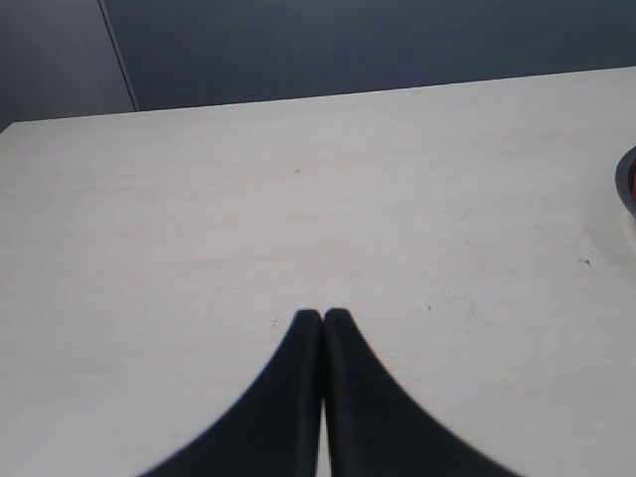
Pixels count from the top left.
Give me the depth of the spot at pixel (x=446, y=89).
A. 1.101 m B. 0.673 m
B
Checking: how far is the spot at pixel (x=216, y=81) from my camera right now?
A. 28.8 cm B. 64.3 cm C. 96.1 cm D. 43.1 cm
C
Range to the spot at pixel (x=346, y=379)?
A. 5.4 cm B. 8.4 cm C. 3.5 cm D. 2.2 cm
B
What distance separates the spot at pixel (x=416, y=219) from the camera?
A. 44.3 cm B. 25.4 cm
A
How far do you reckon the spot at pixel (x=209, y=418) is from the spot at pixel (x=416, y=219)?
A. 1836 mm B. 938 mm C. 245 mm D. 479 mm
C
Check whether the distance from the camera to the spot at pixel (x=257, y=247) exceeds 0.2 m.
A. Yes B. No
A
